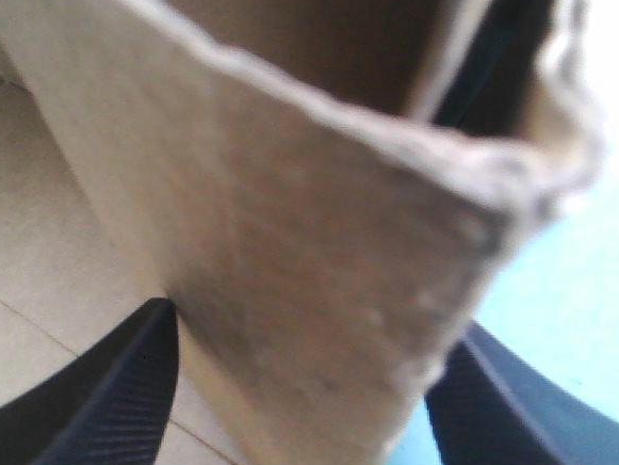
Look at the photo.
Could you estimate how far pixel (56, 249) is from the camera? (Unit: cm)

approximately 24.2 centimeters

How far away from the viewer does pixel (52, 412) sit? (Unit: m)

approximately 0.075 meters

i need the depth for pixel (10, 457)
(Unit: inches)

approximately 2.5 inches

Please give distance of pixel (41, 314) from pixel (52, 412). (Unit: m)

approximately 0.173 meters

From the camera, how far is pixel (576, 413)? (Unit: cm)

approximately 8.0 centimeters

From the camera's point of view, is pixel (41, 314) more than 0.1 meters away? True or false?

true

